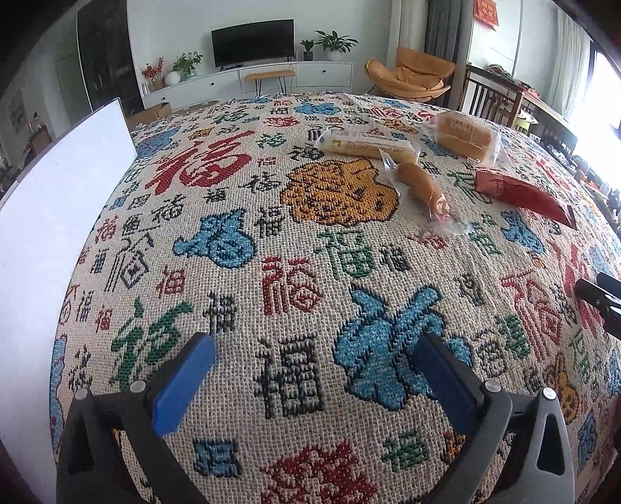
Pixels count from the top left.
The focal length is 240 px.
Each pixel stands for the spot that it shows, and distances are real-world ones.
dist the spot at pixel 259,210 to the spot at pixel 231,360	4.2 inches
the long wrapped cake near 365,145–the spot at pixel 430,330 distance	6.9 inches
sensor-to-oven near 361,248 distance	no oven visible
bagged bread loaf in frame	yes
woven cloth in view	yes
